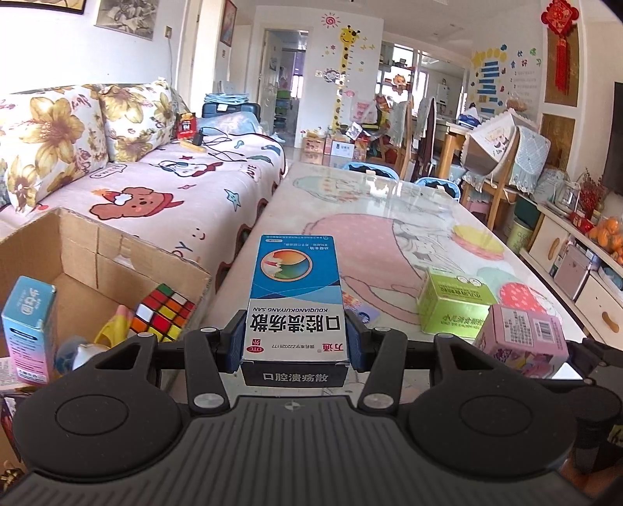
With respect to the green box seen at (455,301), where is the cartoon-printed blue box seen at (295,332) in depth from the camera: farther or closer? closer
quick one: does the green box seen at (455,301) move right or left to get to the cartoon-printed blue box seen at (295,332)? left
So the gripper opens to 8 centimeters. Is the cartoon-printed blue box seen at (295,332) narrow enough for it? Yes.
